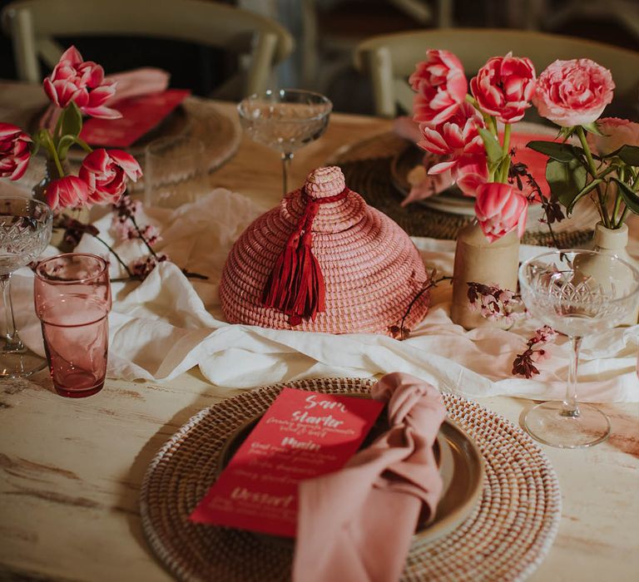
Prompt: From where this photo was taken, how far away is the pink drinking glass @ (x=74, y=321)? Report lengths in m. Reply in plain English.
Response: The depth is 1.31 meters.

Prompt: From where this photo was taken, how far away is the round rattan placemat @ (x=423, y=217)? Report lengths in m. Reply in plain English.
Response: The depth is 1.62 meters.

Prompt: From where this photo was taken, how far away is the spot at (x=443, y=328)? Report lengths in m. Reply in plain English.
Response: The depth is 1.38 meters.

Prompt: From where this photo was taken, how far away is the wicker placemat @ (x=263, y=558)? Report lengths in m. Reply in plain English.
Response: The depth is 1.08 meters.

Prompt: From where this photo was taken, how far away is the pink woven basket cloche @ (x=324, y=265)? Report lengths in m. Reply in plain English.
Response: The depth is 1.32 meters.

